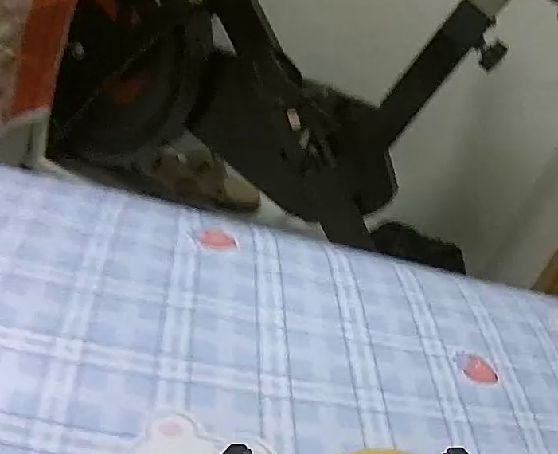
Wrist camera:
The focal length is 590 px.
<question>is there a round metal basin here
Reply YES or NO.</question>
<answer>NO.</answer>
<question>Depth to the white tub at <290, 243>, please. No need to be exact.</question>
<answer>Not in view.</answer>
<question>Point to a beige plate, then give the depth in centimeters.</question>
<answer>Not in frame.</answer>
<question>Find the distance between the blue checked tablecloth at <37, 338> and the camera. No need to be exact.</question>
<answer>26 cm.</answer>
